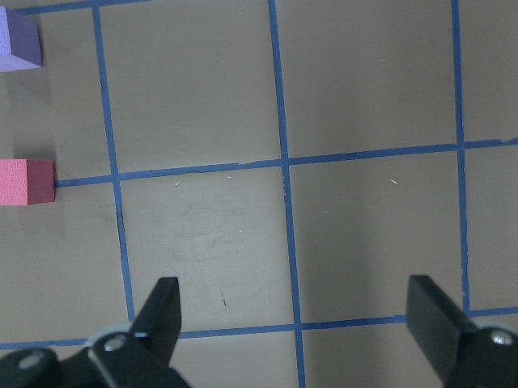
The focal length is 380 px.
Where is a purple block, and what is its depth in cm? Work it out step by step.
Position in the image: (20, 52)
Endpoints: (21, 16), (21, 69)
Size in the image = 69 − 16 = 53 px
Actual size ≈ 6.6 cm
Depth = focal length × actual size ÷ size in the image = 380 × 6.6 ÷ 53 = 47.3 cm
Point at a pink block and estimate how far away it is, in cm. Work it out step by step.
Position in the image: (26, 178)
Endpoints: (27, 159), (27, 204)
Size in the image = 204 − 159 = 45 px
Actual size ≈ 5.7 cm
Depth = focal length × actual size ÷ size in the image = 380 × 5.7 ÷ 45 = 48.1 cm
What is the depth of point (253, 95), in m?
0.516
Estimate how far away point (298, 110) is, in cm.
51.6
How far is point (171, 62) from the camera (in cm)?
51.5
